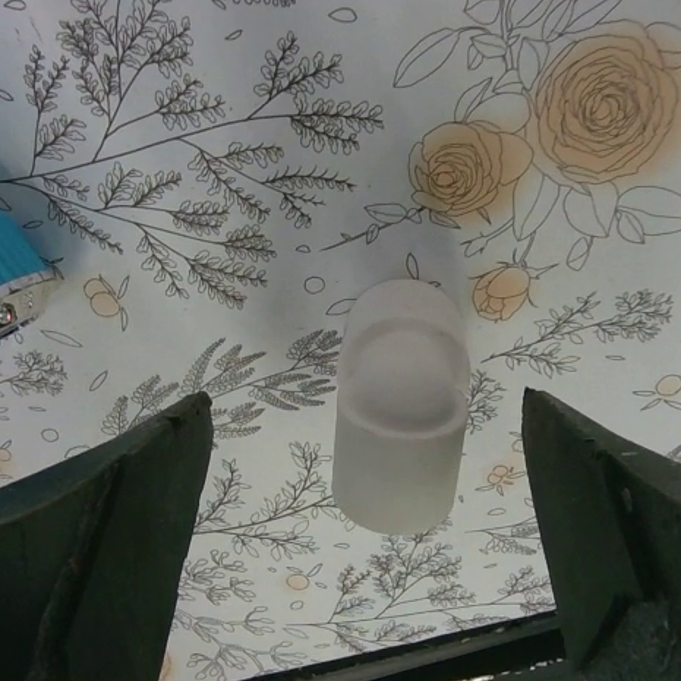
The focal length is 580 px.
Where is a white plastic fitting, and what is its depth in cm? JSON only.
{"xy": [402, 419], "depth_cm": 13.6}
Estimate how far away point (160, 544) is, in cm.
11.4
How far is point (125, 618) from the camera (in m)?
0.098
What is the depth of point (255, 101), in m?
0.157
